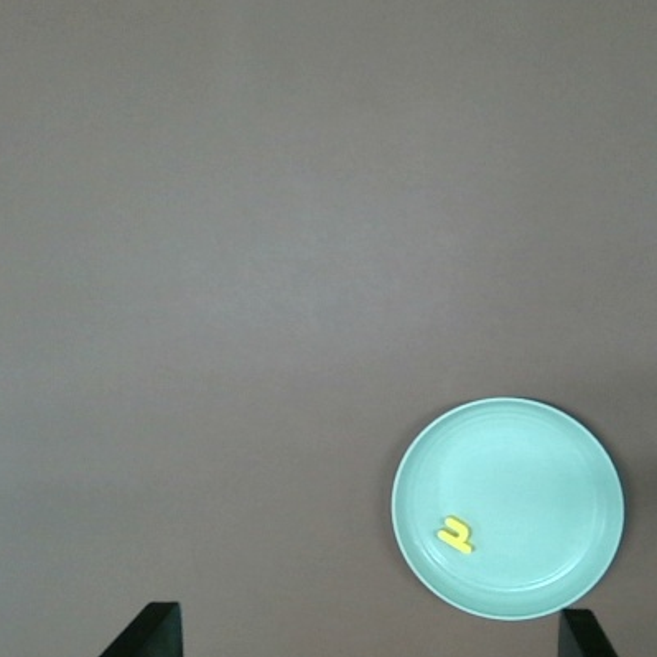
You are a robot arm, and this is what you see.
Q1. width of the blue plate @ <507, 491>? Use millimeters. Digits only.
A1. 198

